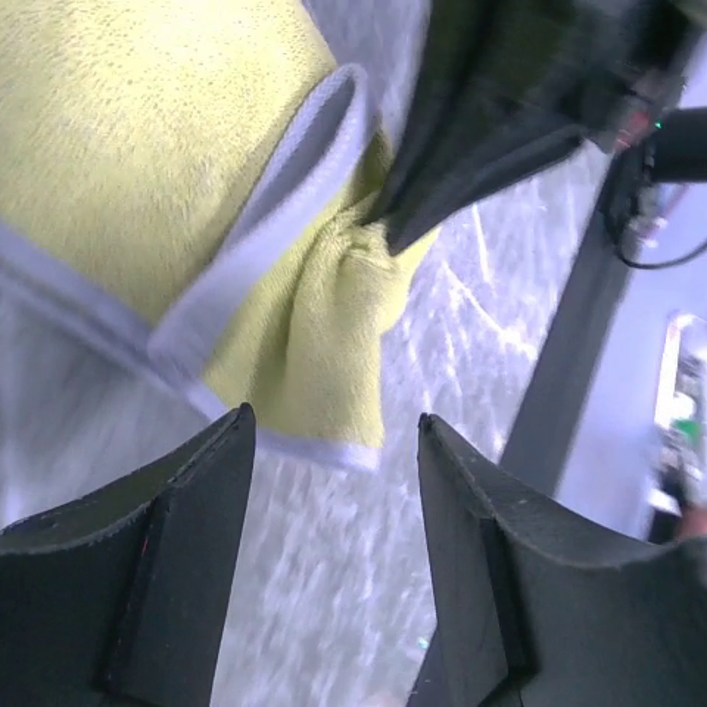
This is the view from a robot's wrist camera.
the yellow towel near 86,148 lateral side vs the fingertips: left
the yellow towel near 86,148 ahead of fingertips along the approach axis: 50 mm
